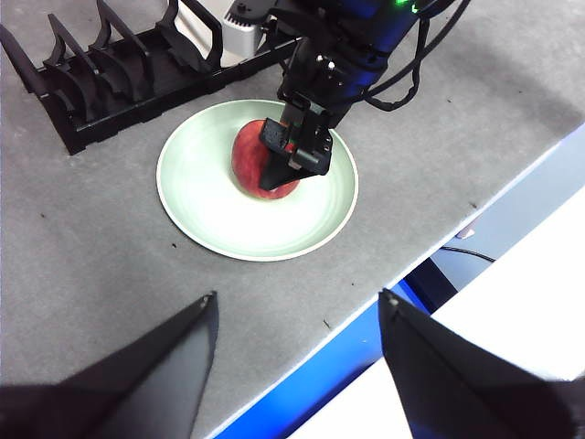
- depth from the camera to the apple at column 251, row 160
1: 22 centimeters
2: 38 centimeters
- 2
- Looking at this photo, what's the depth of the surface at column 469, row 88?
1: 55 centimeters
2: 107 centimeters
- 1
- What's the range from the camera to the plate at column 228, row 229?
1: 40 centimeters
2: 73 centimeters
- 1
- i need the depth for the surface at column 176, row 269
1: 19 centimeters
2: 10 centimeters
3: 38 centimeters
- 3
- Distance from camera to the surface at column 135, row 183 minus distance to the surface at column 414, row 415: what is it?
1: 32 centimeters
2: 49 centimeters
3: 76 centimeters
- 1
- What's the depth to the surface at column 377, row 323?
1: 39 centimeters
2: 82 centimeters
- 1
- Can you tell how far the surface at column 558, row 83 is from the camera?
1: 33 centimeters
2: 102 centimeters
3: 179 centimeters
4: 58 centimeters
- 4
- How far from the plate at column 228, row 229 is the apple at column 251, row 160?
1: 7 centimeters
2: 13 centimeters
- 1
